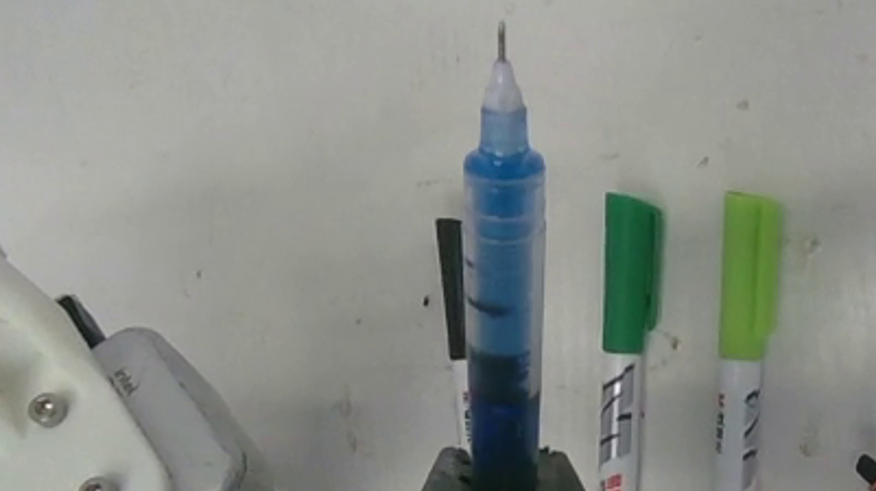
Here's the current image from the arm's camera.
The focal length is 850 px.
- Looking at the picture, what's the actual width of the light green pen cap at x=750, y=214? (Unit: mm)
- approx. 13 millimetres
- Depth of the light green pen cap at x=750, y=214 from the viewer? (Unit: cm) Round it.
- approx. 20 centimetres
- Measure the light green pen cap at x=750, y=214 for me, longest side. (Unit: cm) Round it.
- approx. 4 centimetres
